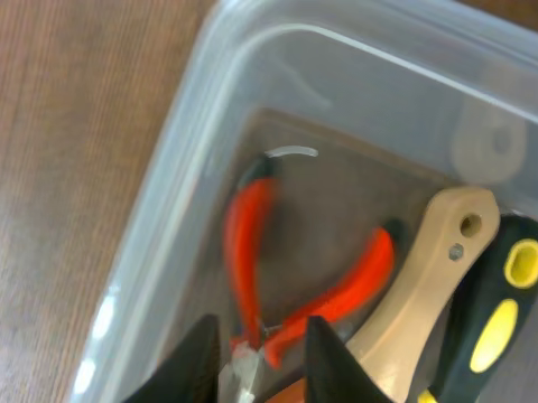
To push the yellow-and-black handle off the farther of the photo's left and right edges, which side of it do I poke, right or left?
right
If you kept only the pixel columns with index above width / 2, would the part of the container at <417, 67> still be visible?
yes
